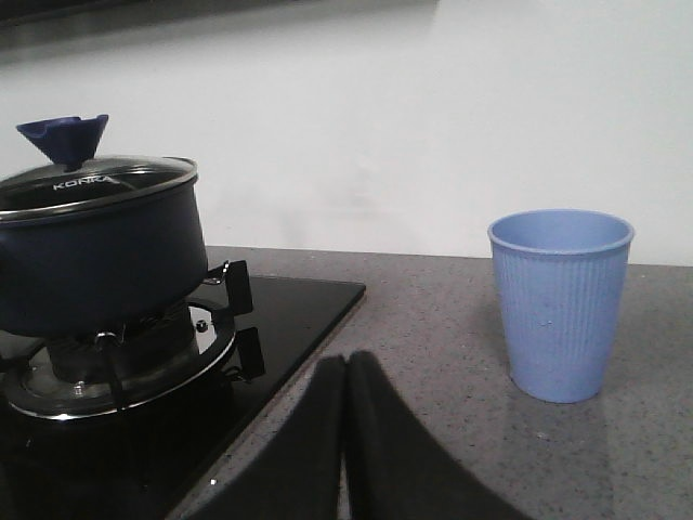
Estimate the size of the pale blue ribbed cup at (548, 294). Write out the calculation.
Actual size ≈ 12.4 cm
Edge pixels: (529, 395), (565, 209)
Size in pixels = √((565 − 529)² + (395 − 209)²) = 189 px
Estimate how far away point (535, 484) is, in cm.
27.4
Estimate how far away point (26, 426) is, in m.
0.362
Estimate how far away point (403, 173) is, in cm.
59.6
